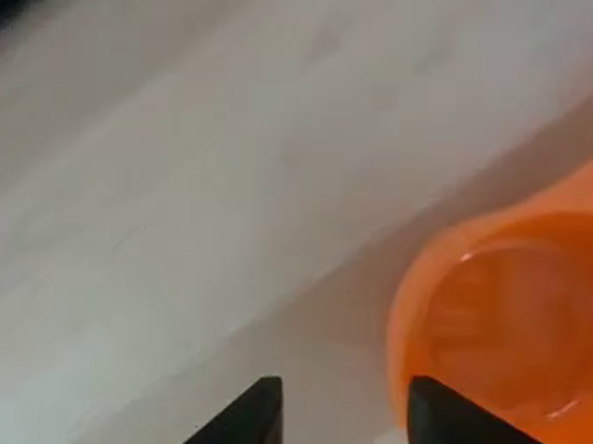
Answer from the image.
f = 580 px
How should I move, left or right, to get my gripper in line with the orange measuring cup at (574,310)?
Right
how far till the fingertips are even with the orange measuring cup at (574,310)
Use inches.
About 1.8 inches
